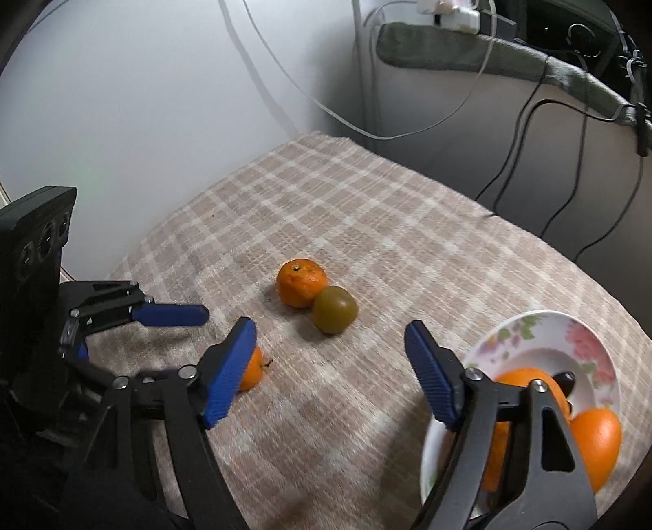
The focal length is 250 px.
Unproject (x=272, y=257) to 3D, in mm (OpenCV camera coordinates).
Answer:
(-52, -1, 234)

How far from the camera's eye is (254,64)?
27.2 centimetres

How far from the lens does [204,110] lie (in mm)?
269

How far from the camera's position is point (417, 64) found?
298 millimetres

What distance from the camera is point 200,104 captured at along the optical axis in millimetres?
259

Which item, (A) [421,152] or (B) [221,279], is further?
(A) [421,152]

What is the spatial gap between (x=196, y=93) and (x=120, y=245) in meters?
0.24

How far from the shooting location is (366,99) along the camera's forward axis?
0.44 metres

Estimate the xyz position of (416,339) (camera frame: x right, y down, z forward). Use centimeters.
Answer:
(3.7, 3.5, 9.8)

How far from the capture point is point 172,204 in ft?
1.02

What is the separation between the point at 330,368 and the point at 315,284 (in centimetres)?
6.2

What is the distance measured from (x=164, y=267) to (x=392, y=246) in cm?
24.7

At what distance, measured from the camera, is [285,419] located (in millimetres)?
140

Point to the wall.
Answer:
[122, 102]

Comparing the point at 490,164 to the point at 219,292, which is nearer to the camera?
the point at 219,292

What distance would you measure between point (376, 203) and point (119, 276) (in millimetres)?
336

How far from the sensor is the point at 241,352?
0.10 metres

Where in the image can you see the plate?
(587,347)

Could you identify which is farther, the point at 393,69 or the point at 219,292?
the point at 393,69
